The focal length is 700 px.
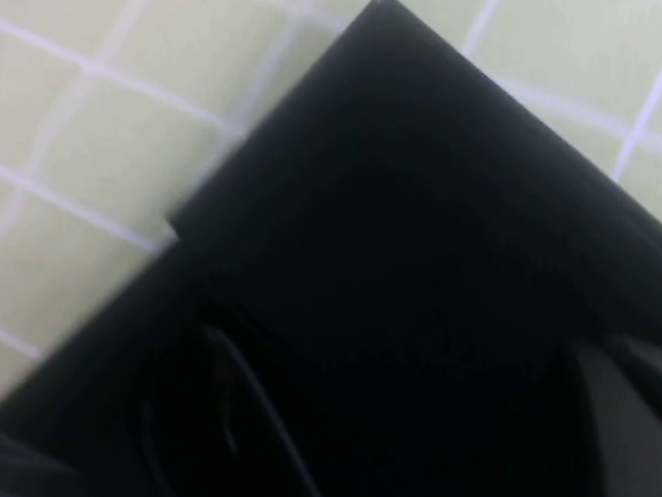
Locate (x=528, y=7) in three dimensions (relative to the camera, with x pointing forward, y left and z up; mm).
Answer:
(202, -56, 68)

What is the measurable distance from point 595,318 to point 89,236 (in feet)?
0.478

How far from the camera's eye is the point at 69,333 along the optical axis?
0.208 meters

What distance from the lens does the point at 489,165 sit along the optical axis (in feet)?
0.594

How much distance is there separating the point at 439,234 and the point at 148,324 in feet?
0.273

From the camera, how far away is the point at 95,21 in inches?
9.18

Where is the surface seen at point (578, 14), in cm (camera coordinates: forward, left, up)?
(19.8, -6.9, 6.5)

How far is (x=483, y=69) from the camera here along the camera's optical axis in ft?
0.651

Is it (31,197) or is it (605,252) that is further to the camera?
(31,197)

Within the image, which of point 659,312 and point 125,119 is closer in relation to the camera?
point 659,312

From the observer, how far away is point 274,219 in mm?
193

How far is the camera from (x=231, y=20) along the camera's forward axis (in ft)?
0.729

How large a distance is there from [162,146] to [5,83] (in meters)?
0.063

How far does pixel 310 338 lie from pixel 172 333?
0.039 metres

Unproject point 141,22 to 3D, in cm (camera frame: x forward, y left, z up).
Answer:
(22.9, 6.1, 7.2)

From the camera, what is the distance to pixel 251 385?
180 millimetres

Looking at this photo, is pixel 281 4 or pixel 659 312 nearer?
pixel 659 312

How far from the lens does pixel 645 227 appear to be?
6.61 inches

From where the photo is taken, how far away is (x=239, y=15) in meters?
0.222

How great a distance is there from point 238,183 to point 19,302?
7.9cm

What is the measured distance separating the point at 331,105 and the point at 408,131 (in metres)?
0.024
